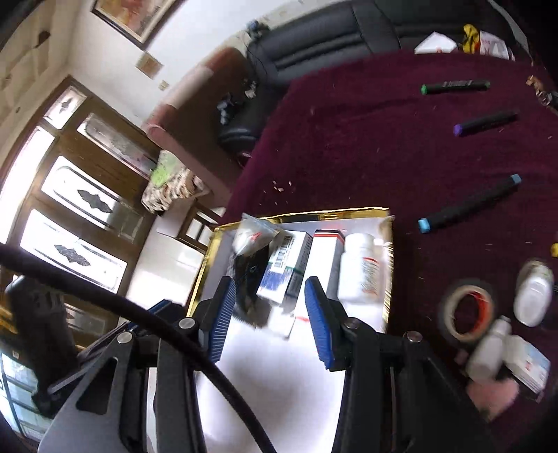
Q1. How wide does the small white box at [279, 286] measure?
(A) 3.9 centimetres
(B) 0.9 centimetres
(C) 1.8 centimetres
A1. (A) 3.9 centimetres

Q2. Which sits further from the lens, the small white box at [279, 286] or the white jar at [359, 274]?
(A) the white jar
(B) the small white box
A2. (B) the small white box

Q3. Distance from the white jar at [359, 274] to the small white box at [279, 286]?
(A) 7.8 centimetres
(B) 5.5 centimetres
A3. (A) 7.8 centimetres

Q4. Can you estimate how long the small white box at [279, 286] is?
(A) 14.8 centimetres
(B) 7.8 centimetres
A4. (B) 7.8 centimetres

